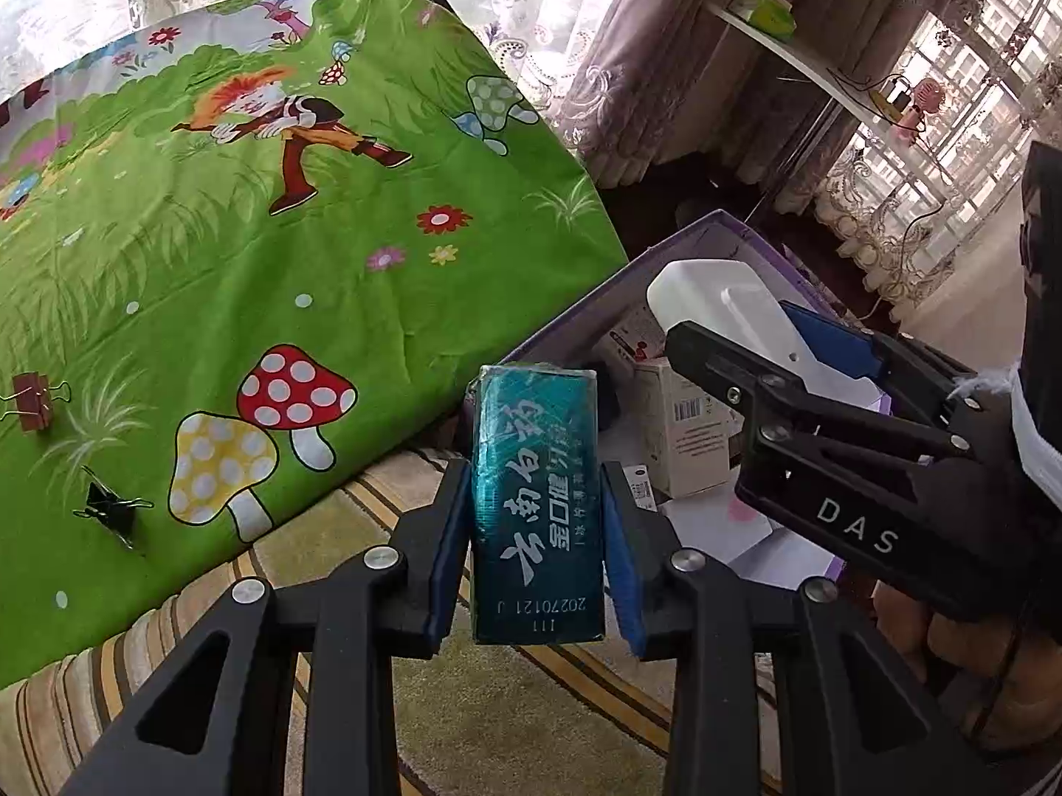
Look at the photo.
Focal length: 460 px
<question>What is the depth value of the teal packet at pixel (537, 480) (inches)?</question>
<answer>4.1 in</answer>
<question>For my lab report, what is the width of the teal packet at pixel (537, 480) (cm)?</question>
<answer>3.0 cm</answer>
